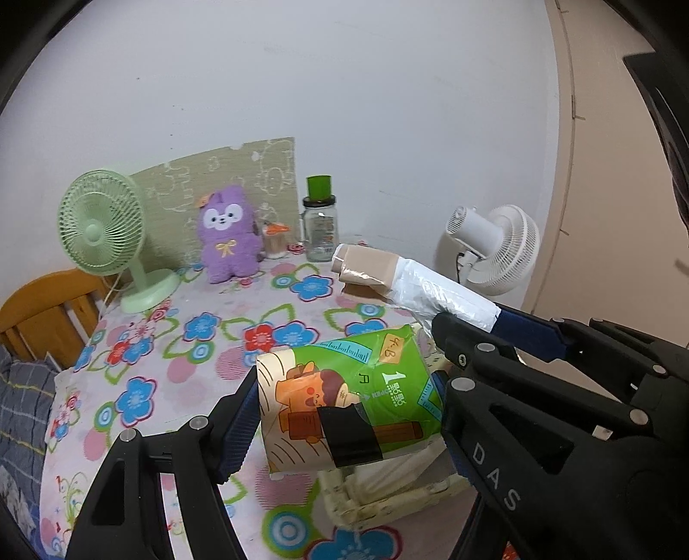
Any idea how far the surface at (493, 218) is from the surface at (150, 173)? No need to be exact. around 963 mm
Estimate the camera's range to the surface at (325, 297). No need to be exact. around 474 mm
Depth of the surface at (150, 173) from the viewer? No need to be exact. around 460 mm
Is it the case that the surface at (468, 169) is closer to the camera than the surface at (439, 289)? no
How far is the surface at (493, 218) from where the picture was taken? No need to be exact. around 698 mm
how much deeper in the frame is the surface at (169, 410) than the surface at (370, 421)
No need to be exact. around 179 mm
